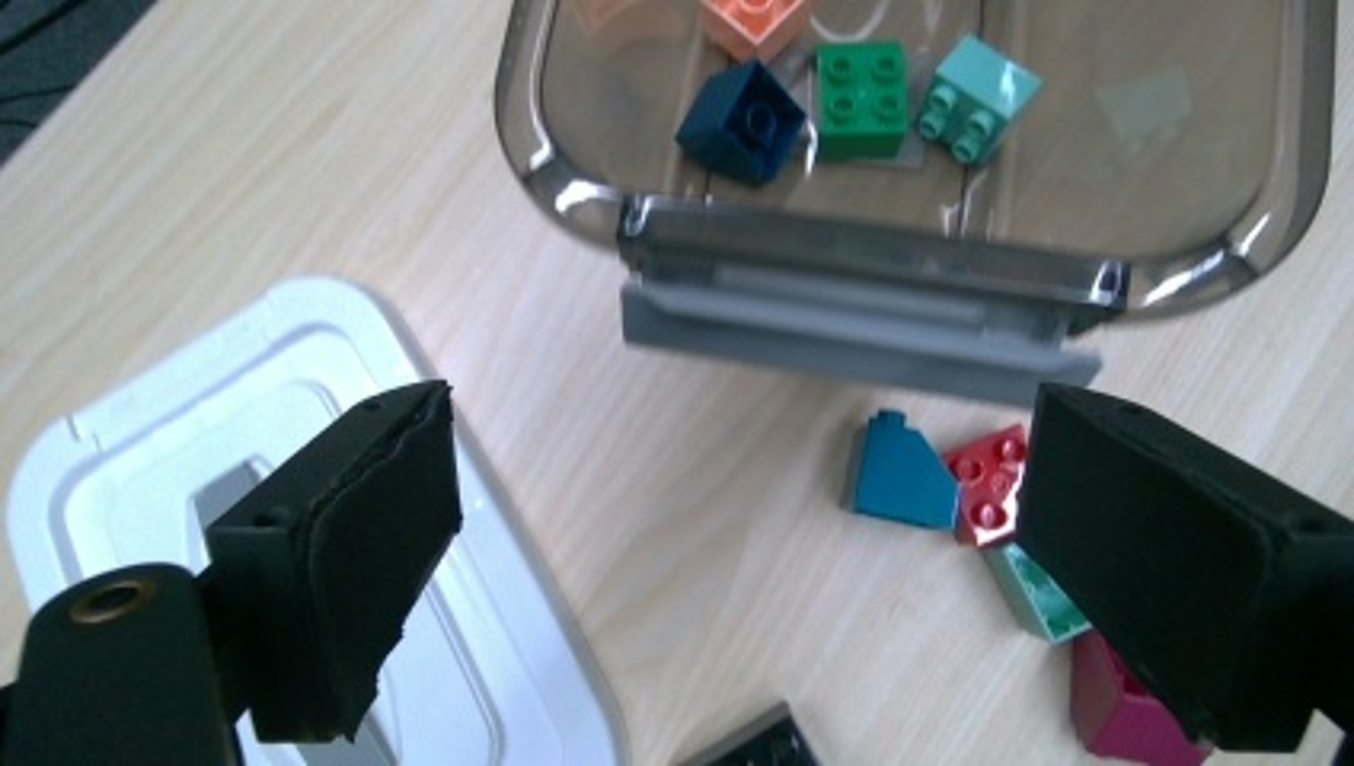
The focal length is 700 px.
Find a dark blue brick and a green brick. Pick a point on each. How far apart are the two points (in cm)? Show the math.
Dark blue brick: pixel (742, 126), depth: about 25.6 cm
Green brick: pixel (863, 100), depth: about 25.5 cm
Gap in the image plane: about 4.6 cm
Depth gap = 25.6 - 25.5 = 0.1 cm
Total distance = sqrt(gap in the image plane^2 + depth gap^2) = sqrt(4.6^2 + 0.1^2) = 4.6 cm
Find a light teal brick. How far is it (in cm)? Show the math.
Position in the image: (978, 100)
Edges: (935, 77), (1007, 124)
Size in the image = sqrt((1007 - 935)^2 + (124 - 77)^2) = 86 px
Real size: about 3.0 cm
Distance from the camera = focal length * real size / size in the image = 700 * 3.0 / 86 = 24.4 cm
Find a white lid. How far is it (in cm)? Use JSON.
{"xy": [193, 464], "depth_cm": 26.8}
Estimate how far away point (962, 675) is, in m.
0.23
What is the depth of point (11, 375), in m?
0.29
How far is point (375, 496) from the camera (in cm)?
7.4
